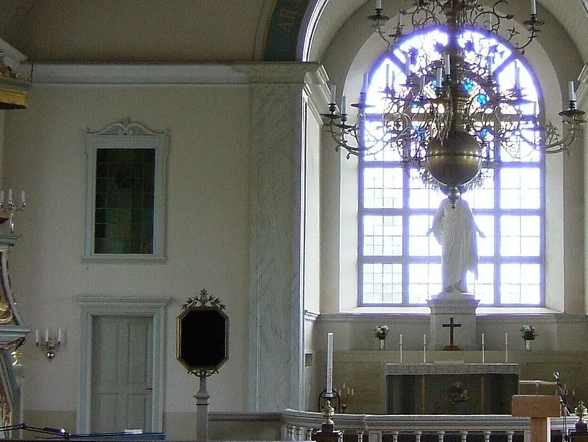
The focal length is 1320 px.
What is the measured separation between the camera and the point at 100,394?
1438cm

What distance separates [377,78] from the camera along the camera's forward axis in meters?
18.5

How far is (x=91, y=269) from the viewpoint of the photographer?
14.3 meters

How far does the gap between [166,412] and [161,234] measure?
1.87 metres

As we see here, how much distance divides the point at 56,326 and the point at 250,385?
2150 mm

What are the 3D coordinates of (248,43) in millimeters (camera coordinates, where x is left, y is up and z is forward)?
(493, 1923, 14434)

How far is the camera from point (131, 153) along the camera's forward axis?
47.6 ft

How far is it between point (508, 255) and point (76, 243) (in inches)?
258

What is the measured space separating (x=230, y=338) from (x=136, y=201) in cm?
181

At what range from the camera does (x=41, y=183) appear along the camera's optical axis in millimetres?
14489

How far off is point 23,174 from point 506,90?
6.68m

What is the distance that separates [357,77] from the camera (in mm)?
18137

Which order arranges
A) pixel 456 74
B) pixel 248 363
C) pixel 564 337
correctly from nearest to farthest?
pixel 456 74 < pixel 248 363 < pixel 564 337

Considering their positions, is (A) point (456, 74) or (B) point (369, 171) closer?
(A) point (456, 74)

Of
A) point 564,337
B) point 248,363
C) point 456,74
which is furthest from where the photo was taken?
point 564,337

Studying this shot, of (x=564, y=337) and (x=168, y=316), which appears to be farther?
(x=564, y=337)

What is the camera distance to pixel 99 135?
570 inches

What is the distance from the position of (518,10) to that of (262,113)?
5.24 metres

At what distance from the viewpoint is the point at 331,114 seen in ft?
34.9

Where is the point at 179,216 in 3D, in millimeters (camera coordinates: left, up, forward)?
(1208, 55, 14342)

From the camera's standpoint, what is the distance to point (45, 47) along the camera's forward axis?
1464cm

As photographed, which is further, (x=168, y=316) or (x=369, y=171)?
(x=369, y=171)

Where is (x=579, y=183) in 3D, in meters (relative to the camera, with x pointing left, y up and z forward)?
(-3.83, 0.49, 17.53)
